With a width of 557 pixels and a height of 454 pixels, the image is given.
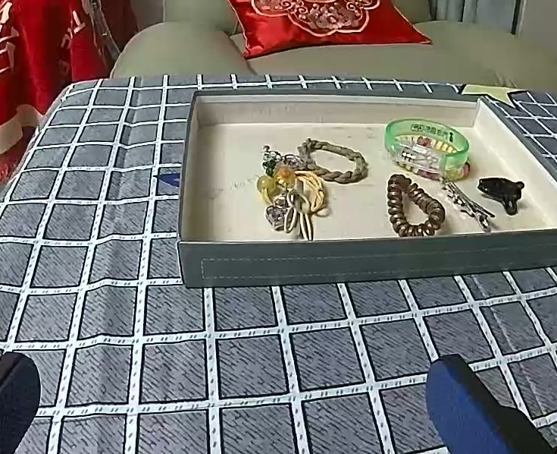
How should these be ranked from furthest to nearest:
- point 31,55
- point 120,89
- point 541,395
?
point 31,55
point 120,89
point 541,395

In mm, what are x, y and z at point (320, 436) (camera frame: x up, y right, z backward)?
(-96, 21, -201)

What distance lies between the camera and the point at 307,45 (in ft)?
2.998

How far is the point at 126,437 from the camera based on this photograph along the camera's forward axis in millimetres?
194

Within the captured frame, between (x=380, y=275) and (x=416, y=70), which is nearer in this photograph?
(x=380, y=275)

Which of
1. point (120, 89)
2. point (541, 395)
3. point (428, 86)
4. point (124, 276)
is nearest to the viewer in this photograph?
point (541, 395)

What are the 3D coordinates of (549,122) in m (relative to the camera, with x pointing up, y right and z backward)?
(0.124, 0.333, -0.493)

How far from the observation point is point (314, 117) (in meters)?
0.432

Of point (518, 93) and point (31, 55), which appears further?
point (31, 55)

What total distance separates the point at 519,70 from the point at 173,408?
3.111 ft

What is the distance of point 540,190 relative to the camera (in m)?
0.350

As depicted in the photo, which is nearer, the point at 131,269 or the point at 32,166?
the point at 131,269

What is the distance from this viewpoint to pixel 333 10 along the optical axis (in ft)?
3.081

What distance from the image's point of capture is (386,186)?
354mm

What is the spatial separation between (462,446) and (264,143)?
0.338 meters

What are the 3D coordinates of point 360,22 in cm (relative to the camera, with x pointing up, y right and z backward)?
(44.2, 18.6, -94.3)

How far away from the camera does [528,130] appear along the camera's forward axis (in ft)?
1.546

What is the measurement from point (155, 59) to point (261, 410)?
0.673 metres

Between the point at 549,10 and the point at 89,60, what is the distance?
129.7 centimetres

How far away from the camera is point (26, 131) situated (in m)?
0.857

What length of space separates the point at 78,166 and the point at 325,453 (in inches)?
11.53

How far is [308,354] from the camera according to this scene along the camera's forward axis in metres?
0.238

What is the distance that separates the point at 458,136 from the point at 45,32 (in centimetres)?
77.0
